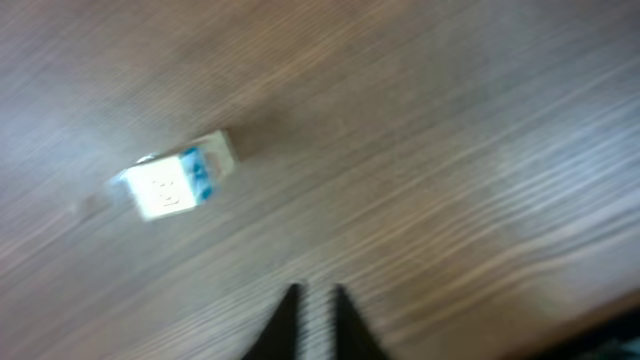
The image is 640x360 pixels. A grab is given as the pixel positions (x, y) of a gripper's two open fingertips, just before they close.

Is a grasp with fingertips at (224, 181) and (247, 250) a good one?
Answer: No

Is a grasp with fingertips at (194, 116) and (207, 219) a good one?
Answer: Yes

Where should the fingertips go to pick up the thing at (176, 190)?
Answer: [[172, 224], [203, 117]]

